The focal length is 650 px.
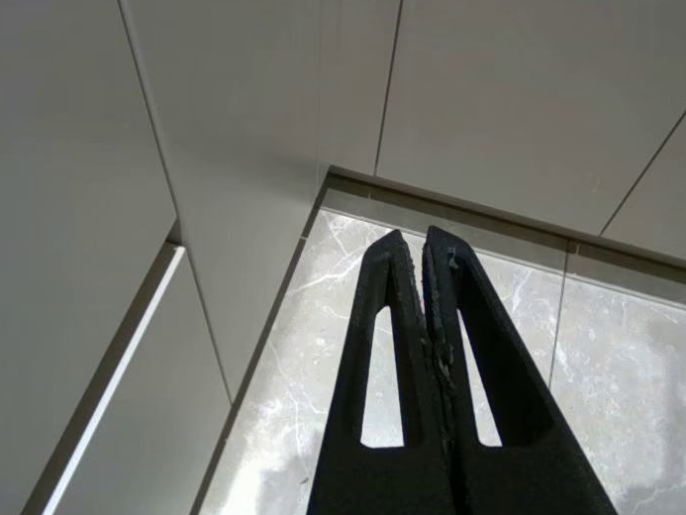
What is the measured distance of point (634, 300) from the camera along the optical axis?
3.166 ft

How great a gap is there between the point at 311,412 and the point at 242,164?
0.444m

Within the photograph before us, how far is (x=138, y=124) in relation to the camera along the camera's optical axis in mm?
332

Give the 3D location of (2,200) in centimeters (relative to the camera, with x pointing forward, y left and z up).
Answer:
(24.4, 12.6, 2.1)

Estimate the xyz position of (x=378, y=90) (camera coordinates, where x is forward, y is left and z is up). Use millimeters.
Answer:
(798, -42, 203)

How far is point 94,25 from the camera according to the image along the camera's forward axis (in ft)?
0.883

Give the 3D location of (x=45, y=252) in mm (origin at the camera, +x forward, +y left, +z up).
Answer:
(282, 128, 2)

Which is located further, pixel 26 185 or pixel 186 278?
pixel 186 278

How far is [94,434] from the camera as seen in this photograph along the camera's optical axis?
384 millimetres

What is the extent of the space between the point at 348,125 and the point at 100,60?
0.594m

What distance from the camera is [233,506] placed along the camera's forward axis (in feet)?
2.615

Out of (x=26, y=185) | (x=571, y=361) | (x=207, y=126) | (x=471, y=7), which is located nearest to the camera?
(x=26, y=185)

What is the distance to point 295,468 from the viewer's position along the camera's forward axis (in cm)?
82.5

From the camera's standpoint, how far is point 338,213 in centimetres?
103.4

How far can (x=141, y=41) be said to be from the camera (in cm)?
31.0

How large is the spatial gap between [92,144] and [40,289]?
0.068 metres

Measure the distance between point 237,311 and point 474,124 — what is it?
37.5cm

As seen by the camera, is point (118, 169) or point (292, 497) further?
point (292, 497)

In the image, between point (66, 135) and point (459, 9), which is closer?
point (66, 135)

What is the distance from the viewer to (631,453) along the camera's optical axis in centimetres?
83.9

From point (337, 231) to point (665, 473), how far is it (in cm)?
57.7

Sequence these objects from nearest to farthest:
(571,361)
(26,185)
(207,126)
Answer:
1. (26,185)
2. (207,126)
3. (571,361)

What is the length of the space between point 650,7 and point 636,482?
0.578 meters
